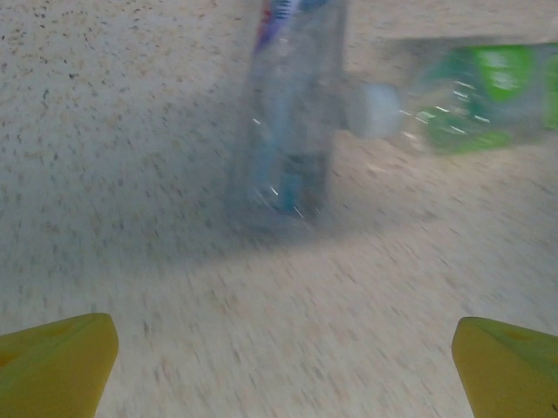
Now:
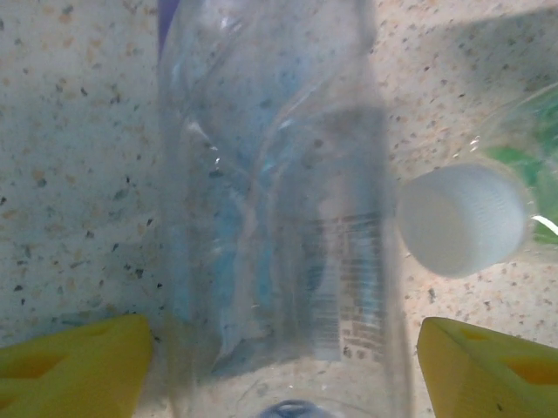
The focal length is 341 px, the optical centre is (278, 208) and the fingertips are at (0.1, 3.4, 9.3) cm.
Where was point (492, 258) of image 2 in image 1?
[378, 124]
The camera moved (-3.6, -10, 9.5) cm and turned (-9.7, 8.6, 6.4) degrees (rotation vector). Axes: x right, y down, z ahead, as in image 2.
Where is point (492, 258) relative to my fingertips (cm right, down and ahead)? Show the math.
Match in image 1: (378, 124)
Lens distortion: small
Corrected for the turn = (378, 124) rotated by (9.7, -8.6, -6.4) degrees = (315, 55)
Parallax in y = 55 - 258 = -203 px
Pixels from centre = 55 - 208 = -153 px
Depth = (focal length * move down - pixels from centre * move ahead) / parallax = (341 * (-10) - (-153) * 9.5) / (-203) = (-3410 - (-1453.5)) / (-203) = -1956.5 / (-203) = 9.6 cm
Right of the camera = (x - centre x) * depth / focal length = (492 - 278) * 9.6 / 341 = 6.0 cm
Down from the camera = (y - centre y) * depth / focal length = (258 - 208) * 9.6 / 341 = 1.4 cm
Offset = (right, down, depth) - fingertips = (6.0, 1.4, 9.6) - (0.1, 3.4, 9.3) = (5.9, -2.0, 0.3) cm
Between the fingers? no
